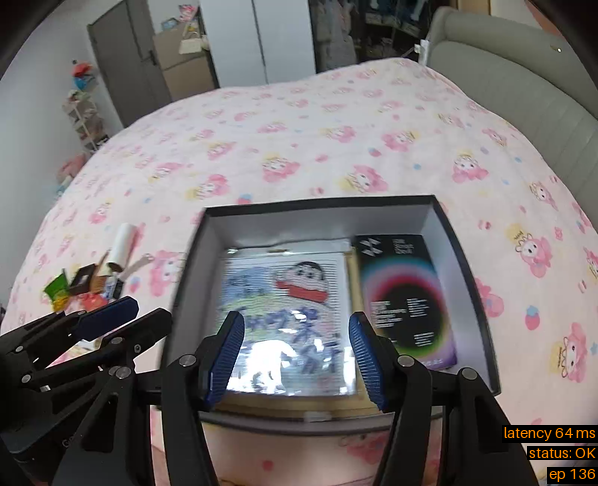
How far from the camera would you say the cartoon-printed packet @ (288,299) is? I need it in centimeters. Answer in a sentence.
From where the picture was taken, the cartoon-printed packet @ (288,299) is about 25.8 cm away.
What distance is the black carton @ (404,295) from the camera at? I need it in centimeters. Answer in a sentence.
The black carton @ (404,295) sits 24.3 cm from the camera.
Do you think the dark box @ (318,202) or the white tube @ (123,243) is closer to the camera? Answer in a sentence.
Weighing the dark box @ (318,202) against the white tube @ (123,243) for camera distance, the nearer is the dark box.
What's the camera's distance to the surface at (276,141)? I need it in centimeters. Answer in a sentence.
The picture puts the surface at (276,141) at a depth of 52.6 cm.
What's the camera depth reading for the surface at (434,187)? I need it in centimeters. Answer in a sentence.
The picture puts the surface at (434,187) at a depth of 36.1 cm.
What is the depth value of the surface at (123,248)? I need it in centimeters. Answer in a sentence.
Relative to the camera, the surface at (123,248) sits at a depth of 36.3 cm.
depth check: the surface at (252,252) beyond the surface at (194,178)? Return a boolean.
false
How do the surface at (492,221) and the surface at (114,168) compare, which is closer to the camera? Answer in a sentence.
Between the surface at (492,221) and the surface at (114,168), the one more in the foreground is the surface at (492,221).
